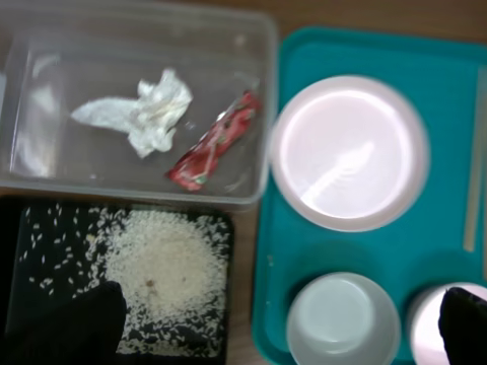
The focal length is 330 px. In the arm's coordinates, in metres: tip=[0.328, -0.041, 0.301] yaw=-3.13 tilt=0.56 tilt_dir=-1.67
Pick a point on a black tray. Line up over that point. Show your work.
Black tray: pixel (0, 314)
Where the gripper would land: (265, 235)
Error right in the image ≈ -0.300 m
Error up in the image ≈ -0.091 m
Image right, in the arm's axes = (cos(yaw), sin(yaw)) = (cos(-3.13), sin(-3.13)) = (-1.000, -0.012)
Image up, in the arm's axes = (-sin(yaw), cos(yaw)) = (0.012, -1.000)
Move = error right · image right + error up · image up = -0.300 · (-1.000, -0.012) + (-0.091) · (0.012, -1.000) = (0.299, 0.095) m
Target = tip + move = (0.328, -0.041) + (0.299, 0.095) = (0.627, 0.054) m
Length of the move = √(0.299² + 0.095²) = 0.314 m
Already lined up (within 0.02 m)? 0.314 ≥ 0.02, so no
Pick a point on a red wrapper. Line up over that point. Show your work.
Red wrapper: pixel (192, 171)
Where the gripper would land: (265, 235)
Error right in the image ≈ -0.086 m
Error up in the image ≈ 0.074 m
Image right, in the arm's axes = (cos(yaw), sin(yaw)) = (cos(-3.13), sin(-3.13)) = (-1.000, -0.012)
Image up, in the arm's axes = (-sin(yaw), cos(yaw)) = (0.012, -1.000)
Move = error right · image right + error up · image up = -0.086 · (-1.000, -0.012) + 0.074 · (0.012, -1.000) = (0.087, -0.073) m
Target = tip + move = (0.328, -0.041) + (0.087, -0.073) = (0.415, -0.114) m
Length of the move = √(0.087² + (-0.073)²) = 0.114 m
Already lined up (within 0.02 m)? 0.114 ≥ 0.02, so no
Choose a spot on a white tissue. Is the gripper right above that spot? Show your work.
White tissue: pixel (144, 117)
Where the gripper would land: (265, 235)
Error right in the image ≈ -0.135 m
Error up in the image ≈ 0.131 m
Image right, in the arm's axes = (cos(yaw), sin(yaw)) = (cos(-3.13), sin(-3.13)) = (-1.000, -0.012)
Image up, in the arm's axes = (-sin(yaw), cos(yaw)) = (0.012, -1.000)
Move = error right · image right + error up · image up = -0.135 · (-1.000, -0.012) + 0.131 · (0.012, -1.000) = (0.137, -0.129) m
Target = tip + move = (0.328, -0.041) + (0.137, -0.129) = (0.465, -0.170) m
Length of the move = √(0.137² + (-0.129)²) = 0.188 m
Lined up (within 0.02 m)? 0.188 ≥ 0.02, so no
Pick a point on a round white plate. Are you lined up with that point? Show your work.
Round white plate: pixel (351, 148)
Where the gripper would land: (265, 235)
Error right in the image ≈ 0.104 m
Error up in the image ≈ 0.108 m
Image right, in the arm's axes = (cos(yaw), sin(yaw)) = (cos(-3.13), sin(-3.13)) = (-1.000, -0.012)
Image up, in the arm's axes = (-sin(yaw), cos(yaw)) = (0.012, -1.000)
Move = error right · image right + error up · image up = 0.104 · (-1.000, -0.012) + 0.108 · (0.012, -1.000) = (-0.103, -0.109) m
Target = tip + move = (0.328, -0.041) + (-0.103, -0.109) = (0.225, -0.150) m
Length of the move = √((-0.103)² + (-0.109)²) = 0.150 m
Lined up (within 0.02 m)? 0.150 ≥ 0.02, so no
